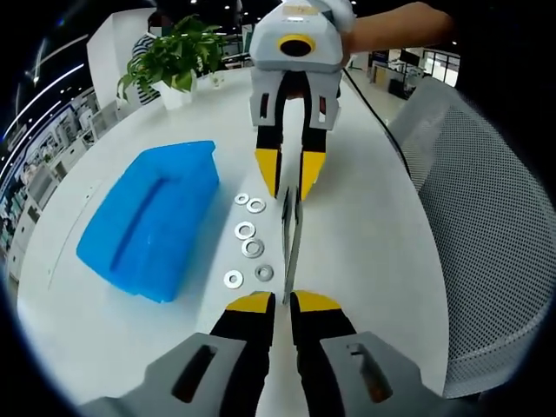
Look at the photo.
[request] Work out how far the spot at [135, 131] is from the camera's viewpoint.
(A) 26 centimeters (B) 43 centimeters
[reply] (B) 43 centimeters
[request] The spot at [283, 268] and the spot at [149, 190]: which of them is farther from the lens?
(A) the spot at [283, 268] (B) the spot at [149, 190]
[reply] (B) the spot at [149, 190]
[request] Who's farther from the camera here, the spot at [323, 182] or the spot at [161, 339]?
(A) the spot at [161, 339] (B) the spot at [323, 182]
[reply] (B) the spot at [323, 182]
[request] Depth-wise, the spot at [221, 285] or the spot at [421, 225]: which comes first?
(A) the spot at [221, 285] (B) the spot at [421, 225]
[reply] (A) the spot at [221, 285]
[request] how far away is the spot at [221, 285] from the spot at [135, 131]
(A) 29 centimeters (B) 6 centimeters (C) 13 centimeters (D) 62 centimeters
[reply] (D) 62 centimeters
[request] Using depth, how far is the spot at [149, 190] from the spot at [421, 225]?
(A) 34 centimeters (B) 75 centimeters
[reply] (A) 34 centimeters
